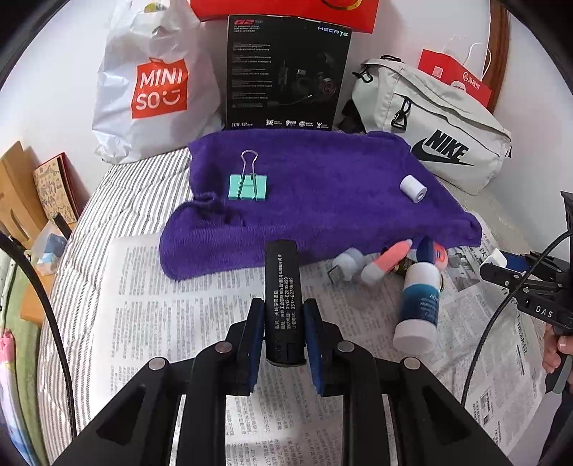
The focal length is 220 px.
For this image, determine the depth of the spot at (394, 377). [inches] 2.4 inches
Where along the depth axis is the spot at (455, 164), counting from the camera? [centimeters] 30.9 centimeters
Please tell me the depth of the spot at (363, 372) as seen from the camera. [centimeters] 6.0 centimeters
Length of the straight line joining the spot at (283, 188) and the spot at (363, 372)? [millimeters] 225 millimeters
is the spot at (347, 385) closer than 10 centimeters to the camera yes
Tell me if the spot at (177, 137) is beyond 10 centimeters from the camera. yes
